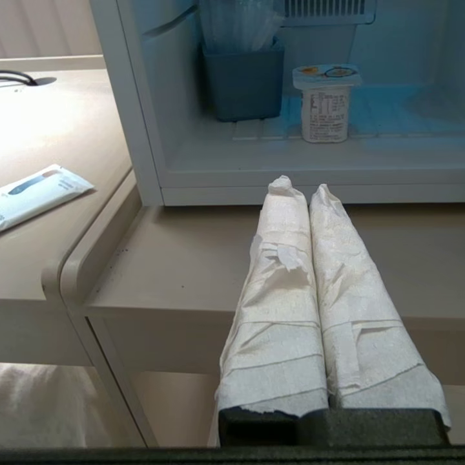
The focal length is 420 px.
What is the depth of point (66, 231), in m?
0.421
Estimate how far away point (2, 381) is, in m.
0.665
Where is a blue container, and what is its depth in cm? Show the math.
Pixel: (244, 75)
Edges: (208, 84), (282, 77)
Size in pixels = √((282 − 208)² + (84 − 77)²) = 74 px
Real size ≈ 8.1 cm
Distance = focal length × real size / size in pixels = 420 × 8.1 / 74 = 46.0 cm
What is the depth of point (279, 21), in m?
0.427
